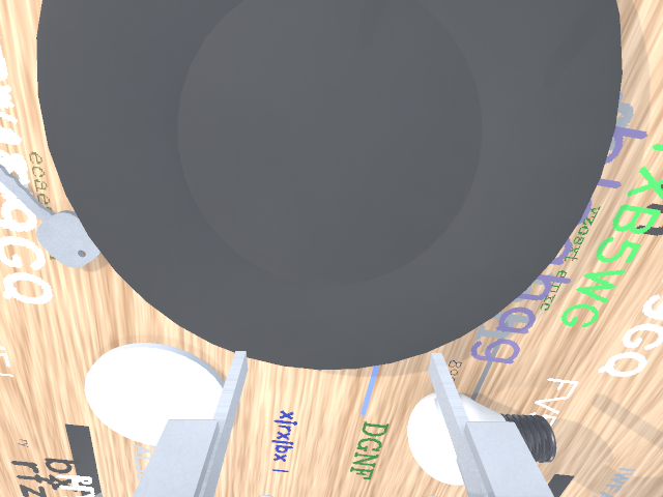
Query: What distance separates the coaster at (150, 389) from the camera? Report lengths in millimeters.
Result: The coaster at (150, 389) sits about 228 millimeters away.
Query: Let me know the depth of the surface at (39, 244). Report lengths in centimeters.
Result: Depth: 18.8 centimeters.
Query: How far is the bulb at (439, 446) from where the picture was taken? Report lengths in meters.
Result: The depth is 0.196 meters.
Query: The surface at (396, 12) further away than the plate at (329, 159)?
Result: no
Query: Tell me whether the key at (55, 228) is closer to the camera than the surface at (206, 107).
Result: no
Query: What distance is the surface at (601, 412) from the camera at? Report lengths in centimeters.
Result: The camera is 24.4 centimeters from the surface at (601, 412).
